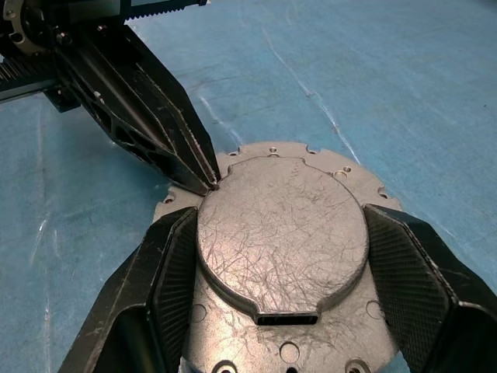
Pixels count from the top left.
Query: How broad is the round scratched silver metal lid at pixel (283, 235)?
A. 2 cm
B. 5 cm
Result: B. 5 cm
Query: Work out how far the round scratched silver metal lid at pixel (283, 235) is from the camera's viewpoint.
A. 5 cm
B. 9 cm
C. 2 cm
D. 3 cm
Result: B. 9 cm
